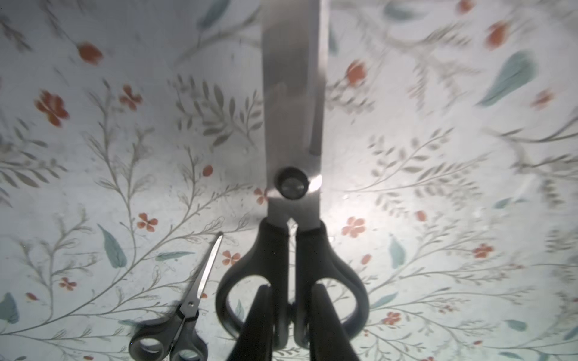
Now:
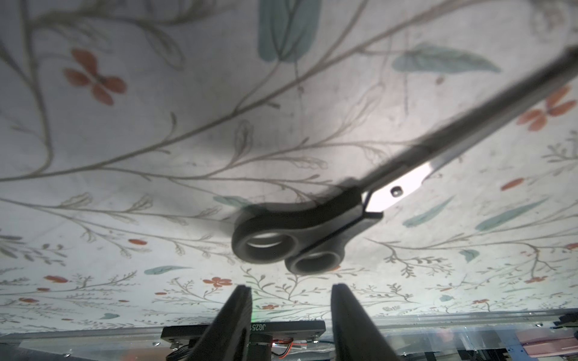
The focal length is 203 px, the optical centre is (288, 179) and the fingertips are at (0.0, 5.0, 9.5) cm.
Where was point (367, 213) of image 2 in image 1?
[187, 319]
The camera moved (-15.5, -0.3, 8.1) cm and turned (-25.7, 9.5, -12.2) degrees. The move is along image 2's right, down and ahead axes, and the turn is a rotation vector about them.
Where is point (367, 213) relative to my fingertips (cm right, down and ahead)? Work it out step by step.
Same point in image 1: (187, 319)
Lens distortion: small
With the camera's turn undone = (187, 319) rotated by (25.7, -9.5, 12.2) degrees = (144, 194)
Shift in x = 144 - 367 = -223 px
Pixels from centre = 144 - 288 = -144 px
Depth = (focal length * move right - pixels from centre * move ahead) / shift = (203 * (-15.5) - (-144) * 8.1) / (-223) = (-3146.5 - (-1166.4)) / (-223) = -1980.1 / (-223) = 8.9 cm
Right of the camera = (x - centre x) * depth / focal length = (367 - 288) * 8.9 / 203 = 3.5 cm
Down from the camera = (y - centre y) * depth / focal length = (213 - 179) * 8.9 / 203 = 1.5 cm
From the fingertips = (right, down, depth) - fingertips = (3.5, 1.5, 8.9) - (0.0, 5.0, 9.5) = (3.5, -3.5, -0.6) cm
Would closing now pinch that exact spot? no
